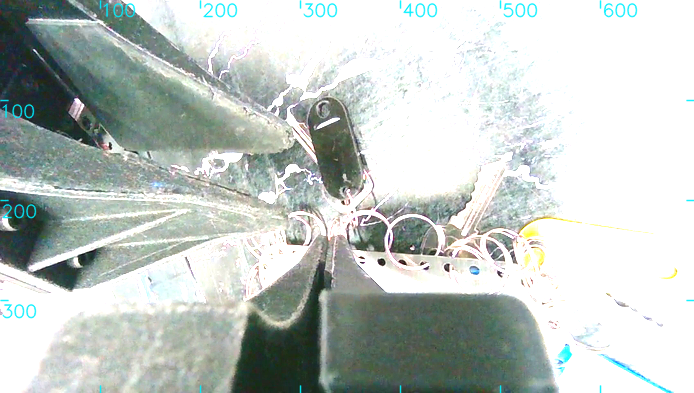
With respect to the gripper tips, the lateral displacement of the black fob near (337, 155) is 4 mm to the right.
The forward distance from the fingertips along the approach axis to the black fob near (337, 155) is 39 mm.
